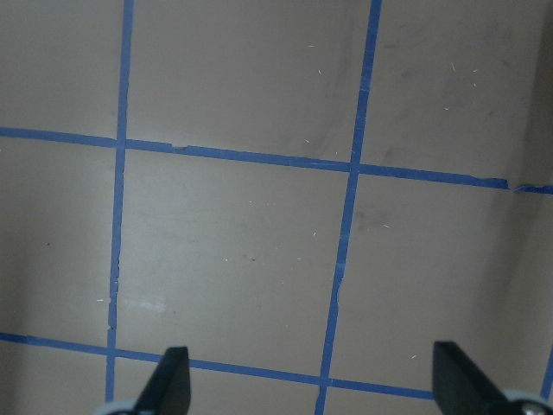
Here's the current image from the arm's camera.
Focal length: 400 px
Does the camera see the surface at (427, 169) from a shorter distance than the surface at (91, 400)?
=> Yes.
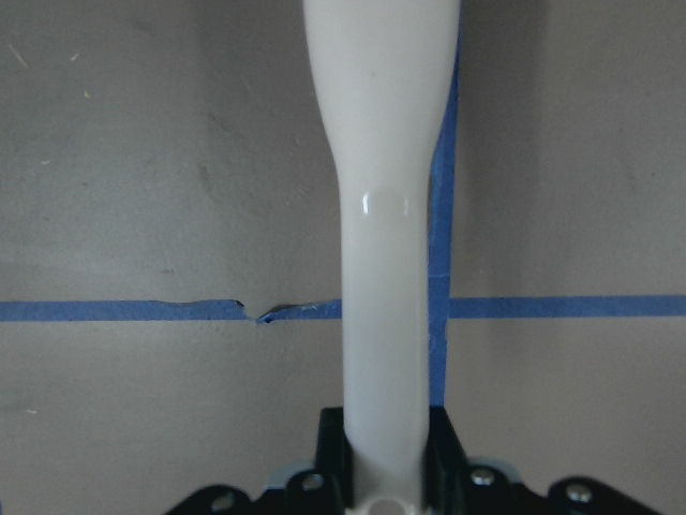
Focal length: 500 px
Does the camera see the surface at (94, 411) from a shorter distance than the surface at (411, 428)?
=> No.
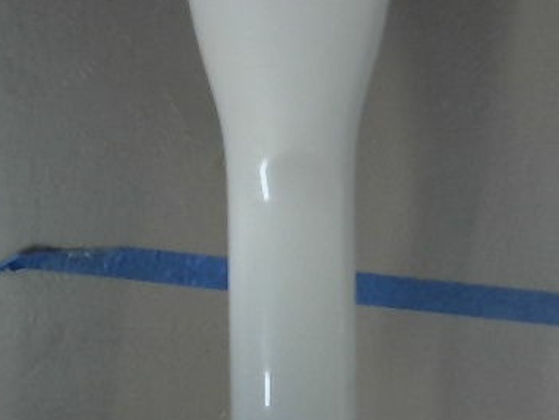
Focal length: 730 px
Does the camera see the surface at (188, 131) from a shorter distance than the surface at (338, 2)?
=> No.
